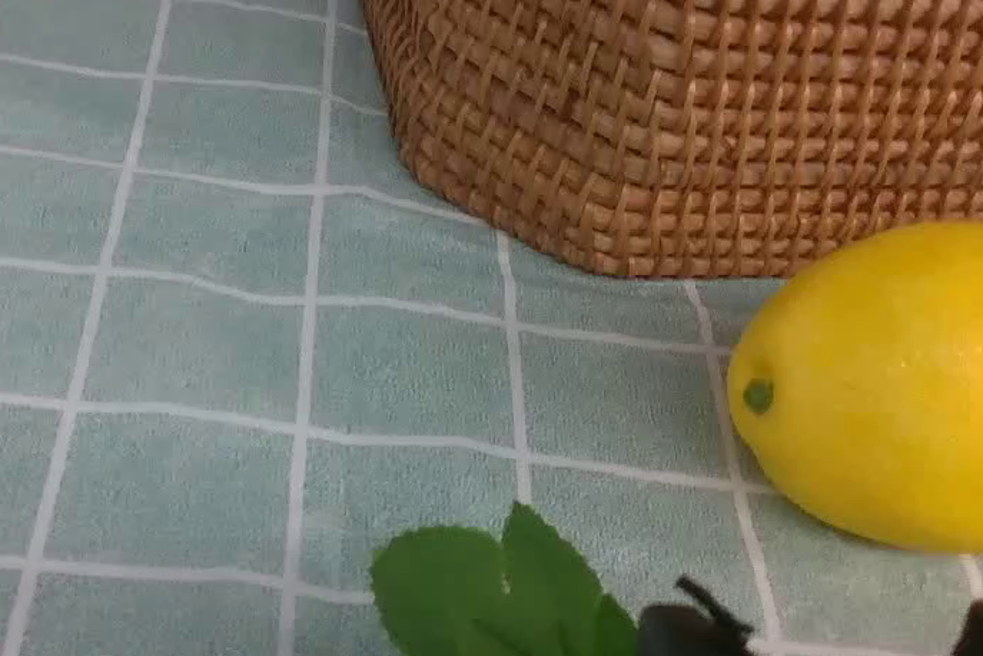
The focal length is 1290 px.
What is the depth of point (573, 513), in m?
0.266
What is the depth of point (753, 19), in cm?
27.1
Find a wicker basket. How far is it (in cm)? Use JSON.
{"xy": [746, 49], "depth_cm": 27.5}
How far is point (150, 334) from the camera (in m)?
0.283
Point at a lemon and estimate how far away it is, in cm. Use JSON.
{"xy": [949, 364], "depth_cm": 22.9}
